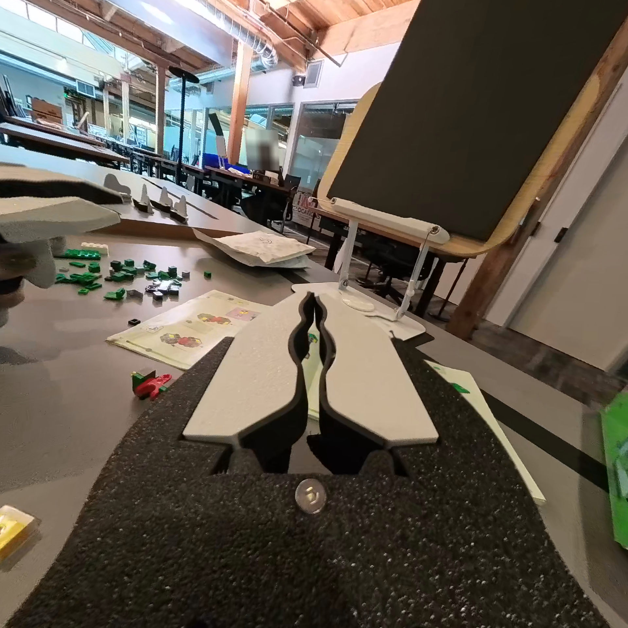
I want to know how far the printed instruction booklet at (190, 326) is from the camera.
approximately 0.299 meters
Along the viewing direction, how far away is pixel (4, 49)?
approximately 4.514 meters
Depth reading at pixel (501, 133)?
approximately 0.328 meters
